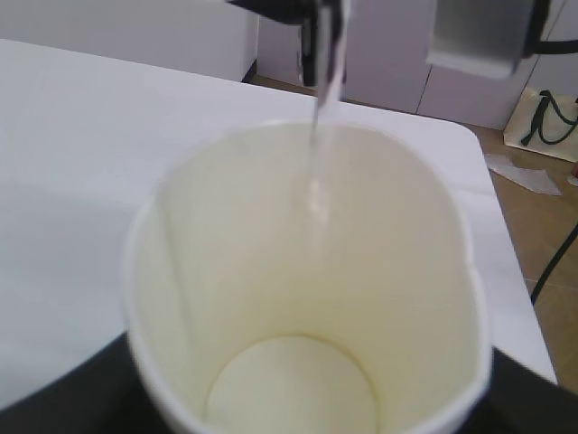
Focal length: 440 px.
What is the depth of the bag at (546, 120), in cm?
187.9
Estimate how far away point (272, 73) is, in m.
2.139
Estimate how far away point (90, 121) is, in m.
0.408
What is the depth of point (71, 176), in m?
0.343
